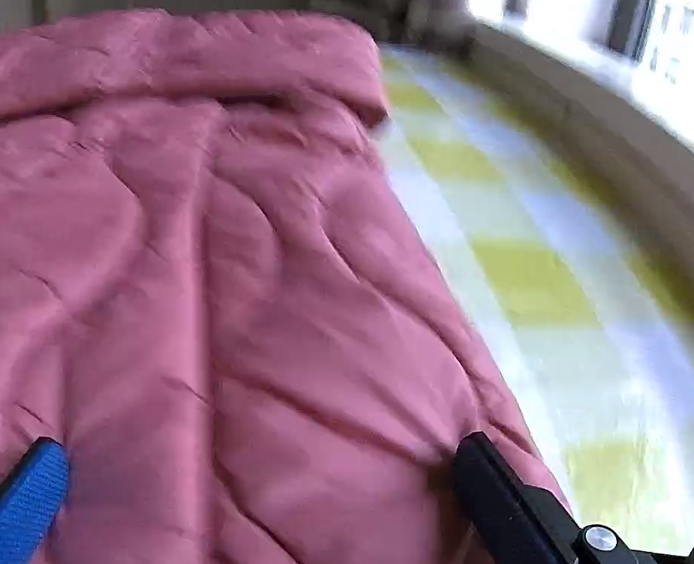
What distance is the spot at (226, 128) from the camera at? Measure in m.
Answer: about 0.203 m
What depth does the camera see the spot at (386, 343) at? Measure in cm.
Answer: about 11.8 cm
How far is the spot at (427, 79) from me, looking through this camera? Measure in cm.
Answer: about 40.7 cm
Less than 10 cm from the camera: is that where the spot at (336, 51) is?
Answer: no
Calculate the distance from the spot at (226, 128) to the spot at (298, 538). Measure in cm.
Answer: about 17.7 cm
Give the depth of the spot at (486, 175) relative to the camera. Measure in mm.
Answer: about 264 mm
